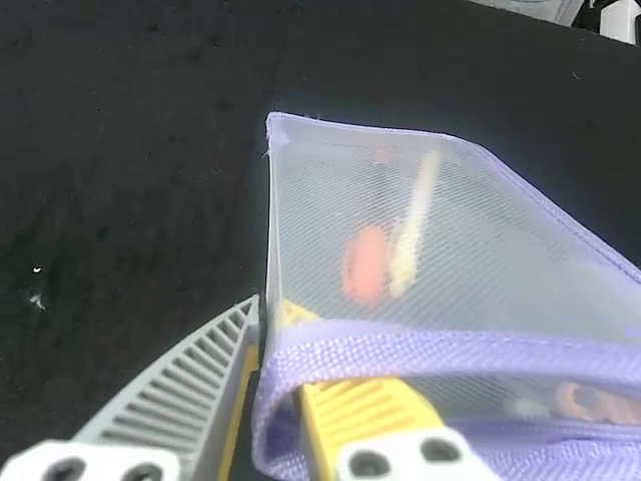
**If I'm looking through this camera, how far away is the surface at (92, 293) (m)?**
approx. 0.254 m

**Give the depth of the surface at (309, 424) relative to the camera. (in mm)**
approx. 88 mm

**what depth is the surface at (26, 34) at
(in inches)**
approx. 12.1 in

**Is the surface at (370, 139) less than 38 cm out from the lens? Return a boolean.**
true

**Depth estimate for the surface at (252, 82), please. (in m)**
approx. 0.300 m

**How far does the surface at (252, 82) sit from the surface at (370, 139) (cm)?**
approx. 8.6 cm

